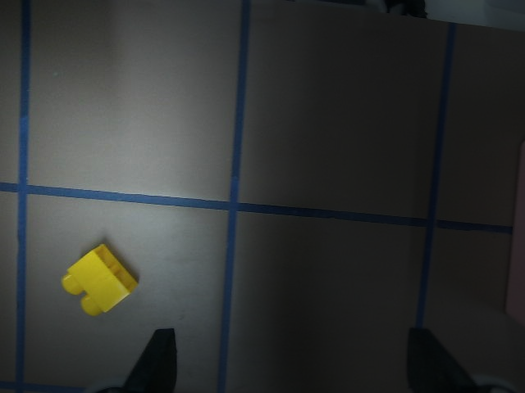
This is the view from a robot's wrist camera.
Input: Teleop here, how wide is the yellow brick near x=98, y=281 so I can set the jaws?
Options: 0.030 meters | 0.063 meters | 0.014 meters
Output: 0.063 meters
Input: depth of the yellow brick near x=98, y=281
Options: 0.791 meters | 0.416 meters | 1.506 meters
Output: 0.416 meters
